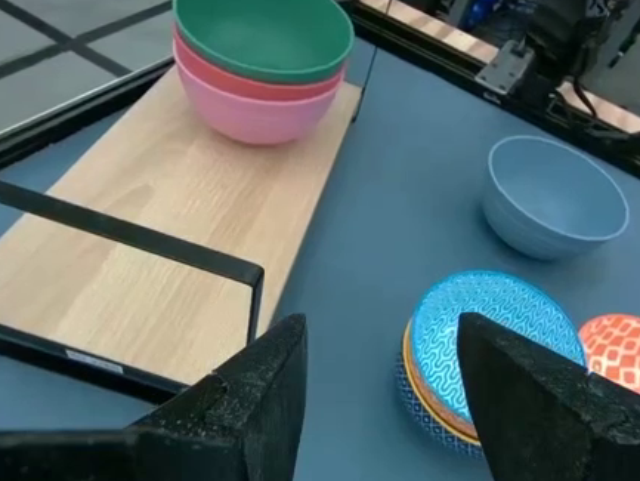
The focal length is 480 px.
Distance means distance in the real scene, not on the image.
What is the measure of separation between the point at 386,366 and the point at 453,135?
387mm

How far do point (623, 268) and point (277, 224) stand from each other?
42.3 centimetres

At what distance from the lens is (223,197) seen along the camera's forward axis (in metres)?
0.417

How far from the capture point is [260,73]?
1.209 feet

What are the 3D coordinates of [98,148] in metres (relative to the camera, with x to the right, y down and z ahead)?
(-0.188, -0.078, 0.415)

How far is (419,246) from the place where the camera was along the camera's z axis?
489 millimetres

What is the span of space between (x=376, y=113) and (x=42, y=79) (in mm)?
1940

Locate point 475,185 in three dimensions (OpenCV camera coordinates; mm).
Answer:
(192, -67, 584)

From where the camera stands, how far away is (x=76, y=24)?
7.832ft

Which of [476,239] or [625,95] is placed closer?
[476,239]

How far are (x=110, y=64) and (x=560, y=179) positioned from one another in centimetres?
221.1

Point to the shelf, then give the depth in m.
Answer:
[116,262], 0.345 m

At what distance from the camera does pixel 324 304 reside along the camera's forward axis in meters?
0.412

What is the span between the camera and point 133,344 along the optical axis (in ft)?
1.009

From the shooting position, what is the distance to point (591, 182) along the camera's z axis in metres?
0.548

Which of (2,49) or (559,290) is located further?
(2,49)

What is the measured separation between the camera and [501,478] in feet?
0.270

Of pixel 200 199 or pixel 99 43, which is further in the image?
pixel 99 43

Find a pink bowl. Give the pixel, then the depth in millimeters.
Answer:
[257,102], 385 millimeters
